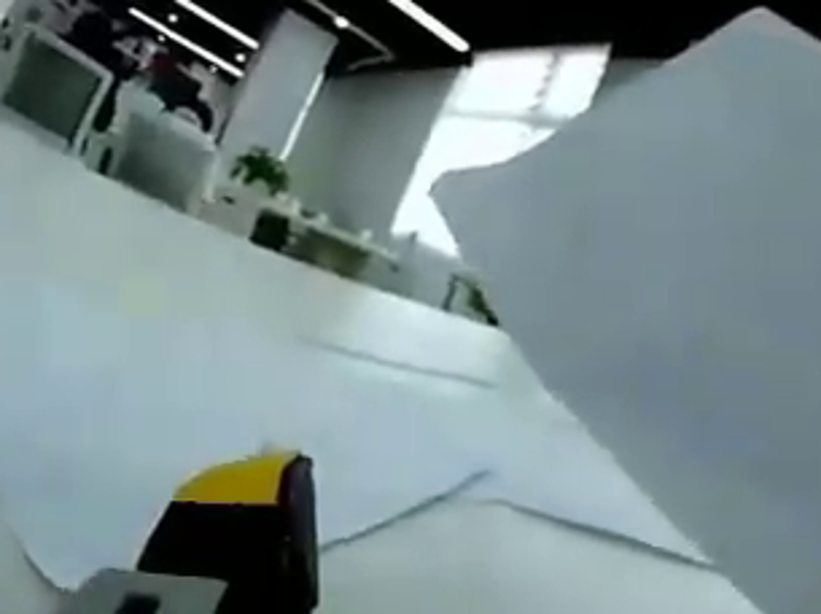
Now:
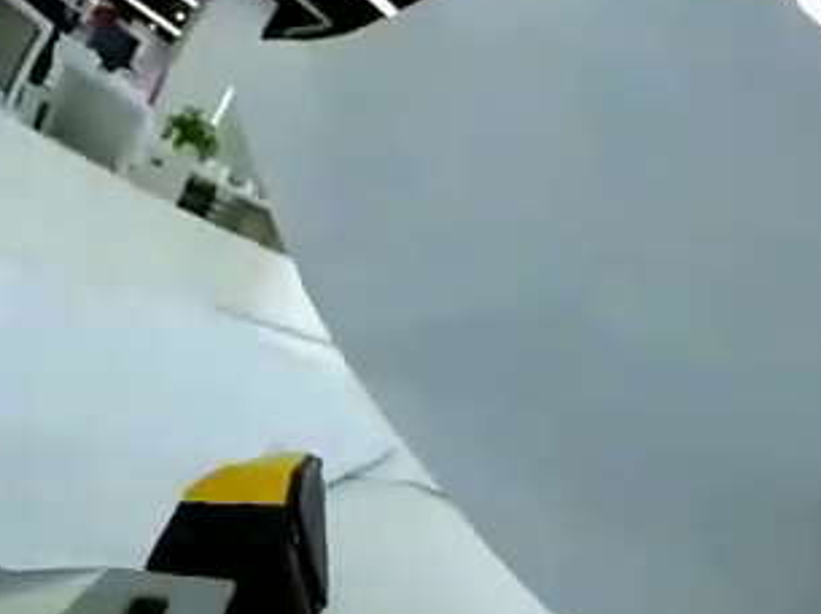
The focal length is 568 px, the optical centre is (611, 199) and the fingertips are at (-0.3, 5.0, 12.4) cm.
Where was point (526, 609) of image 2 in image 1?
[612, 607]
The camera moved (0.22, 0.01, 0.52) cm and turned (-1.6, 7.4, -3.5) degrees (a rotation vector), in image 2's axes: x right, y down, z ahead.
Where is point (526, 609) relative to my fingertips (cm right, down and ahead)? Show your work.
Match in image 1: (612, 607)
Lens distortion: too large to triangulate
Estimated depth ≈ 17.7 cm
Right of the camera ≈ -3.3 cm
Down from the camera ≈ 16.0 cm
From the fingertips = (right, down, depth) − fingertips = (-3.3, 16.0, 17.7) − (-0.3, 5.0, 12.4) = (-3.0, 11.0, 5.3) cm
Would the fingertips close on that exact spot? no
